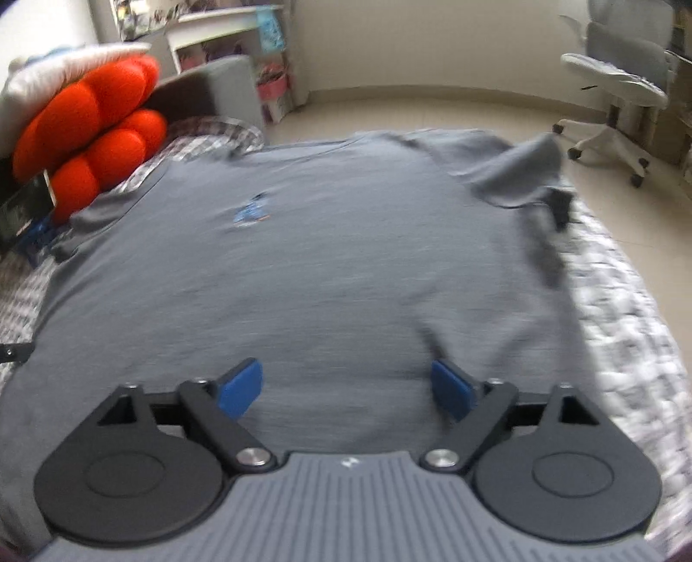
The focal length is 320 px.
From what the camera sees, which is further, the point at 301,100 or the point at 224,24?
the point at 301,100

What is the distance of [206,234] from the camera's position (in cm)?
25.4

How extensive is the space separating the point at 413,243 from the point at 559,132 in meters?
1.625

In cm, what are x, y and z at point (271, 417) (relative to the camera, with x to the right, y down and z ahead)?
(-3.6, 6.0, 13.9)

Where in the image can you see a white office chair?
(618, 91)

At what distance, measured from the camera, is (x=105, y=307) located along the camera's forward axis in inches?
8.28

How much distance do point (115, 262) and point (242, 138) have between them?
1.410 ft

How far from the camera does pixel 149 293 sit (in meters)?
0.213

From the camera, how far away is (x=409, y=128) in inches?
53.01

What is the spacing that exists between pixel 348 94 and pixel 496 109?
899 mm

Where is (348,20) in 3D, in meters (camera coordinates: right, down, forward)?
(0.004, -1.546, 1.380)

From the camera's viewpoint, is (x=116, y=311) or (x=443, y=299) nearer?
(x=443, y=299)

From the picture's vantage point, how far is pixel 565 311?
146 millimetres

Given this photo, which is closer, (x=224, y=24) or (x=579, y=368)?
(x=579, y=368)

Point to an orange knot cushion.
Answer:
(87, 126)

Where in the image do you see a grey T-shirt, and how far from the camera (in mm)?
(325, 268), 202 mm

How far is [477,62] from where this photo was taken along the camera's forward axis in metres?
1.405

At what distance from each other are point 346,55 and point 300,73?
0.298 m

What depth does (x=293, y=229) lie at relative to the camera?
23.8 cm

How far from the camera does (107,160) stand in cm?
40.7
